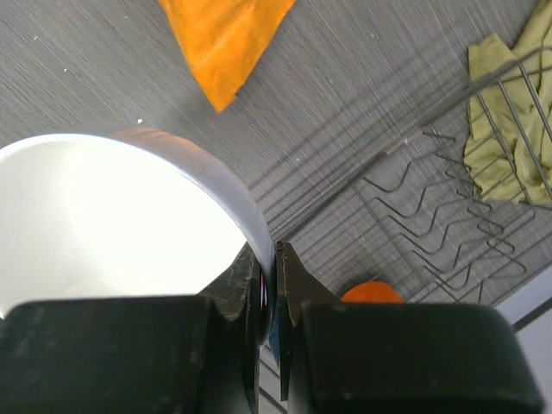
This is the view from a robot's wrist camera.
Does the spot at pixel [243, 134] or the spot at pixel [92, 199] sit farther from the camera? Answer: The spot at pixel [243, 134] is further away.
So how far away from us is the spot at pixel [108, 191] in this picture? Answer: Maybe 0.146 m.
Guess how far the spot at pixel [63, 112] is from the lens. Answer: I'd say 0.334 m.
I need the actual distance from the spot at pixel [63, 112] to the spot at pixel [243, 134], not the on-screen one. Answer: roughly 0.181 m
